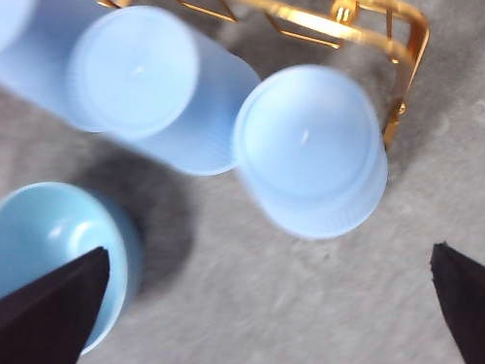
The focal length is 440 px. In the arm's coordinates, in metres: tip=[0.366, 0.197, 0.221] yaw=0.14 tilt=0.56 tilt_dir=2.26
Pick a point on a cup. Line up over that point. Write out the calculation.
Cup: pixel (310, 150)
Spot straight below the gripper: (312, 242)
Gap right in the image ≈ 0.002 m
Gap up in the image ≈ 0.035 m
Image right, in the arm's axes = (cos(yaw), sin(yaw)) = (cos(0.14), sin(0.14)) = (0.990, 0.140)
Image up, in the arm's axes = (-sin(yaw), cos(yaw)) = (-0.140, 0.990)
Move = gap right × image right + gap up × image up = 0.002 × (0.990, 0.140) + 0.035 × (-0.140, 0.990) = (-0.003, 0.035) m
Goal = tip + move = (0.366, 0.197) + (-0.003, 0.035) = (0.363, 0.232) m
Distance to move = √((-0.003)² + 0.035²) = 0.035 m
Lined up before the move (within 0.02 m)? 0.035 ≥ 0.02, so no
